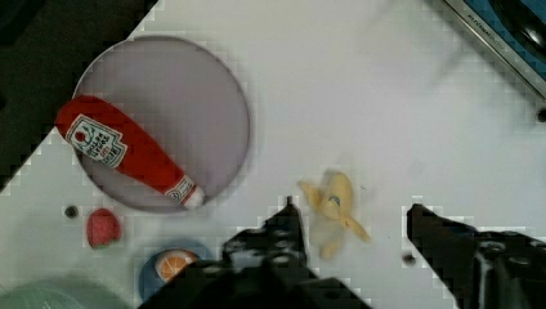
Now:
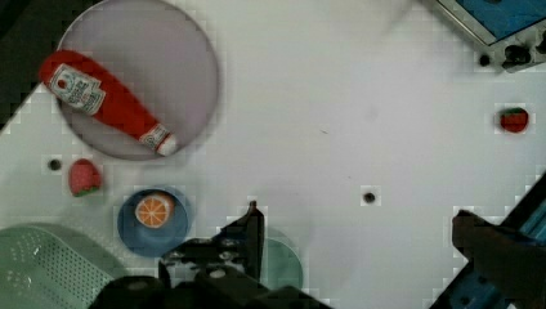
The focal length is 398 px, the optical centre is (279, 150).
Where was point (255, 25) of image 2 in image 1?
out of view
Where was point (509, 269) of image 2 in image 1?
on the gripper
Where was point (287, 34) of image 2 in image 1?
out of view
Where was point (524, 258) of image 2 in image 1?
on the gripper
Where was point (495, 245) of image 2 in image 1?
on the gripper
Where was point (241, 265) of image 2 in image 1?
on the gripper
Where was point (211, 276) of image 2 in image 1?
on the gripper
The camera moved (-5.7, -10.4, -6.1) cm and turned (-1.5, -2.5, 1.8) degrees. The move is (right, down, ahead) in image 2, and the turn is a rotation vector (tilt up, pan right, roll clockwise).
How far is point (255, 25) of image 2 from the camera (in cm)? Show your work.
Match in image 1: out of view, so can't triangulate
Estimated depth: about 64.3 cm
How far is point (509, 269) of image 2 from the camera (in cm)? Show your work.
Match in image 1: it moves with the camera, so can't triangulate
Estimated depth: about 12.9 cm
